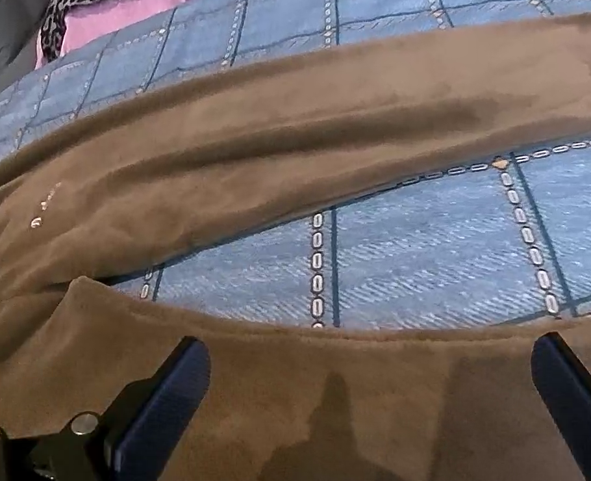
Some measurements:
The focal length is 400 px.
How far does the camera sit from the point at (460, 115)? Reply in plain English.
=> Looks like 265 millimeters.
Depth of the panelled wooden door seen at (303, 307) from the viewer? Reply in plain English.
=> I don't see any panelled wooden door in this image.
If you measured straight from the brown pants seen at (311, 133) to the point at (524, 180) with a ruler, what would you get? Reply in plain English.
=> I get 160 millimeters.
